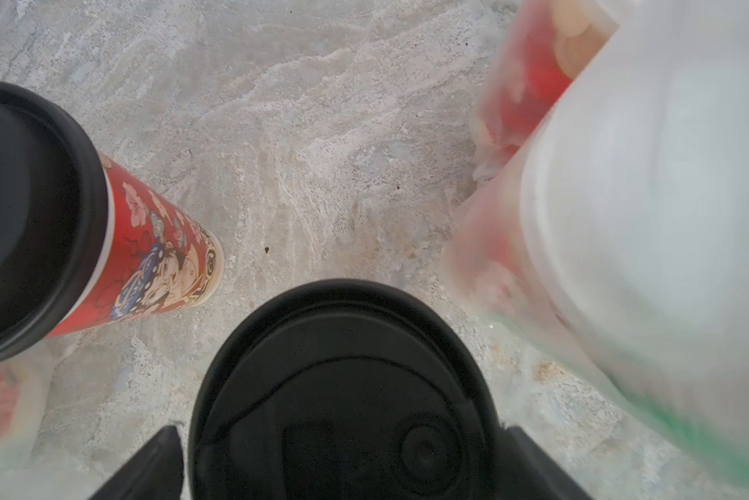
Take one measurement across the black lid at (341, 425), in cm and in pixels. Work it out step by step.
True size ≈ 8.1 cm
Endpoints: (191, 425), (496, 425)
Size in pixels = 496 − 191 = 305 px
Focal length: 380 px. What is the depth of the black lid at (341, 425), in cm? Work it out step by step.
Distance from the camera = focal length × true size / size in pixels = 380 × 8.1 / 305 = 10.1 cm
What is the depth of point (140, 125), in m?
0.312
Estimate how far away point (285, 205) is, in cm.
29.6
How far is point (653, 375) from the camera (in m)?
0.097
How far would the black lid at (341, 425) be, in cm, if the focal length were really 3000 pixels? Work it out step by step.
Distance from the camera = focal length × true size / size in pixels = 3000 × 8.1 / 305 = 79.7 cm
